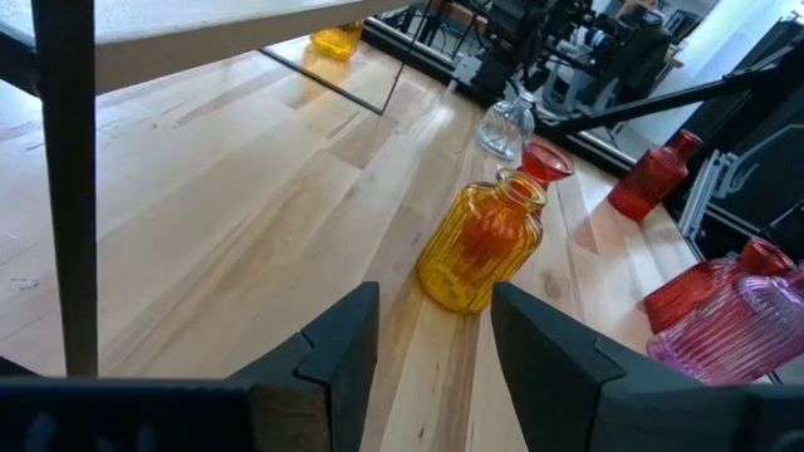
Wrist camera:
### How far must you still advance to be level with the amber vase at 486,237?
13.6 centimeters.

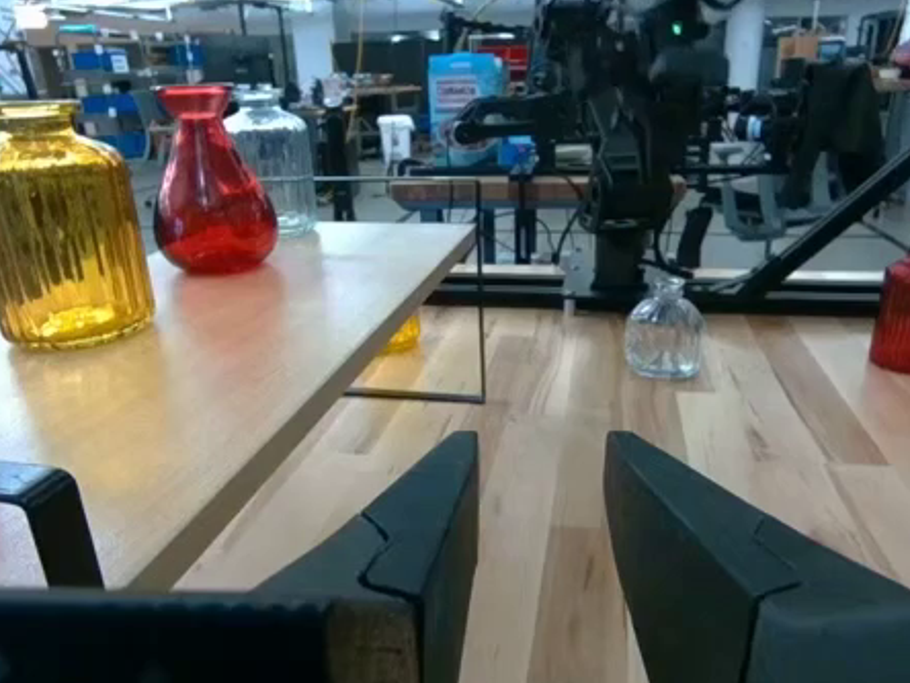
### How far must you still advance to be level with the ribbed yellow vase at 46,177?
15.6 centimeters.

